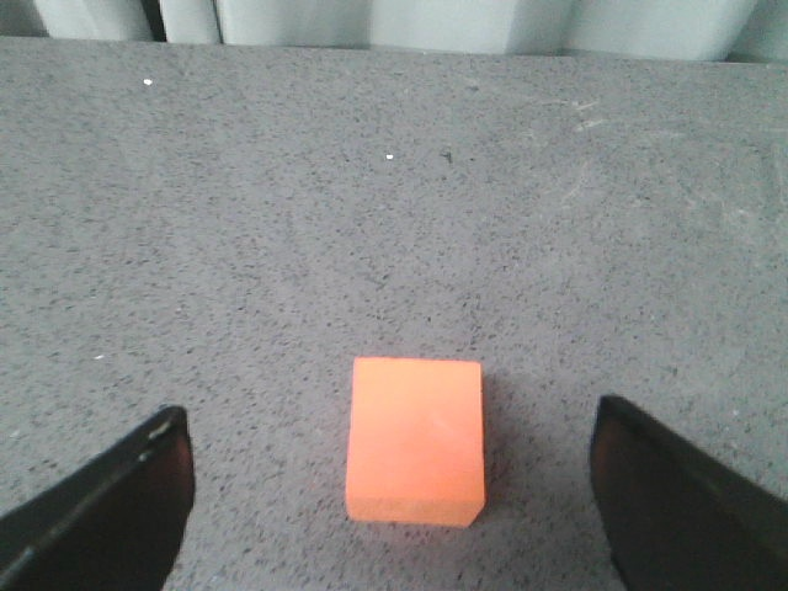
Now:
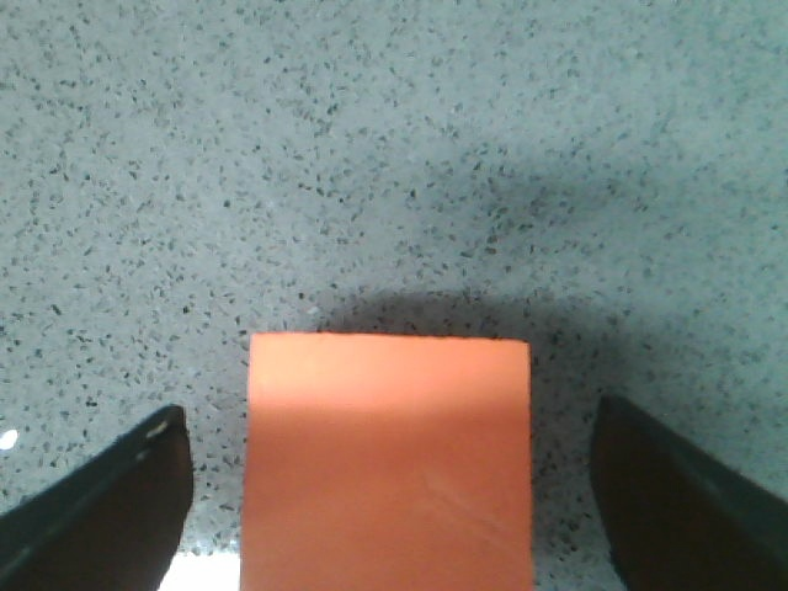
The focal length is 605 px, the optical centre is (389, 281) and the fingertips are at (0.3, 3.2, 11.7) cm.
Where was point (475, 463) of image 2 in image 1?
[456, 414]
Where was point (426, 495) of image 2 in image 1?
[433, 428]
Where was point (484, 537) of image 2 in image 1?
[460, 447]
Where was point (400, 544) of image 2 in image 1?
[421, 449]
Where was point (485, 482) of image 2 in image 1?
[460, 422]
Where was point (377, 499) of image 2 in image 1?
[411, 429]
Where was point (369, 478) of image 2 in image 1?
[407, 420]
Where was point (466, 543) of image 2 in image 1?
[451, 449]
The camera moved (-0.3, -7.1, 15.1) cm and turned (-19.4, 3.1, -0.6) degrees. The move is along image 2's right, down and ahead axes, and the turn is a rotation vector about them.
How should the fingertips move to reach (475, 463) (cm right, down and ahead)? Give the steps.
In image 1: (456, 414)
Lens distortion: small
Without the rotation = (456, 414) rotated by (19.4, -3.1, 0.6) degrees = (422, 207)
Shift in y = 207 - 463 = -256 px
Pixels from centre = 207 - 281 = -74 px
Depth = (focal length * move down - pixels from centre * move ahead) / shift = (605 * (-7.1) - (-74) * 15.1) / (-256) = (-4295.5 - (-1117.4)) / (-256) = -3178.1 / (-256) = 12.4 cm
Right of the camera = (x - centre x) * depth / focal length = (475 - 389) * 12.4 / 605 = 1.8 cm
Down from the camera = (y - centre y) * depth / focal length = (463 - 281) * 12.4 / 605 = 3.7 cm
From the fingertips = (right, down, depth) - fingertips = (1.8, 3.7, 12.4) - (0.3, 3.2, 11.7) = (1.5, 0.5, 0.7) cm
If I closed now, would that point be between the fingertips? maybe
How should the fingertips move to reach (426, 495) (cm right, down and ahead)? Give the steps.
In image 1: (433, 428)
Lens distortion: small
Without the rotation = (433, 428) rotated by (19.4, -3.1, 0.6) degrees = (399, 220)
Shift in y = 220 - 495 = -275 px
Pixels from centre = 220 - 281 = -61 px
Depth = (focal length * move down - pixels from centre * move ahead) / shift = (605 * (-7.1) - (-61) * 15.1) / (-275) = (-4295.5 - (-921.1)) / (-275) = -3374.4 / (-275) = 12.3 cm
Right of the camera = (x - centre x) * depth / focal length = (426 - 389) * 12.3 / 605 = 0.8 cm
Down from the camera = (y - centre y) * depth / focal length = (495 - 281) * 12.3 / 605 = 4.4 cm
From the fingertips = (right, down, depth) - fingertips = (0.8, 4.4, 12.3) - (0.3, 3.2, 11.7) = (0.5, 1.2, 0.6) cm
If I closed now, would that point be between the fingertips? maybe
